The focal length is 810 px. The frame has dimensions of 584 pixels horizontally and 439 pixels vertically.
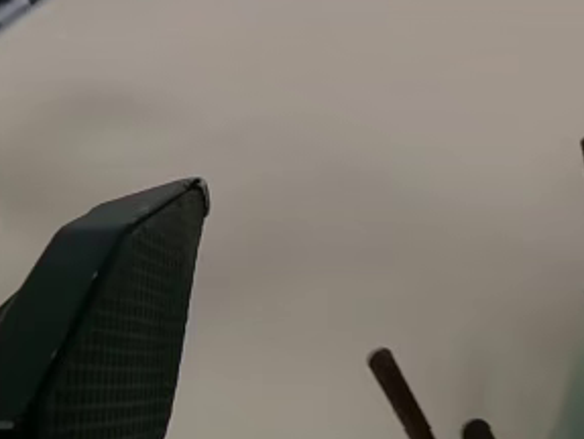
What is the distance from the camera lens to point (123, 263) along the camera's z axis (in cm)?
8.0

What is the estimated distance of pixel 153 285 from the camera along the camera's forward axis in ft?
0.289

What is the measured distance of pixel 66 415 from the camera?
70 mm

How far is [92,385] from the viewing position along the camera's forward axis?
74 millimetres

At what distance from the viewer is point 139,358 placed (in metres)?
0.084

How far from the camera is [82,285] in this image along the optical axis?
7.5 cm
